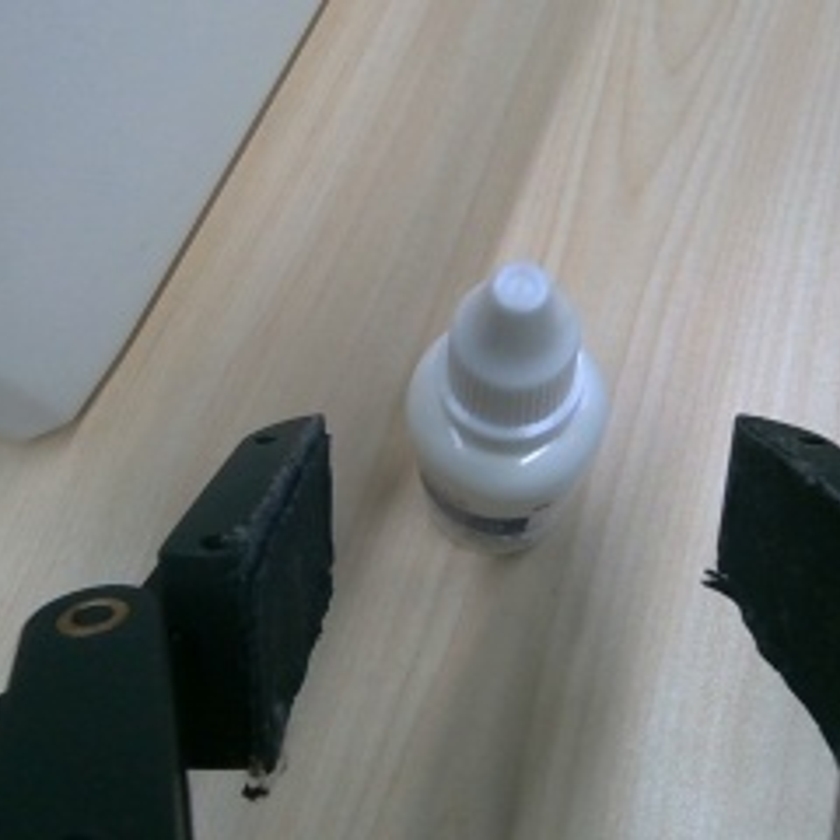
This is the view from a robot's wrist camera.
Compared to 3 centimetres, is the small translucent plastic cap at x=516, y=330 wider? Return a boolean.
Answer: false
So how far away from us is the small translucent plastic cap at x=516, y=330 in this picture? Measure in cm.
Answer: 8.6 centimetres
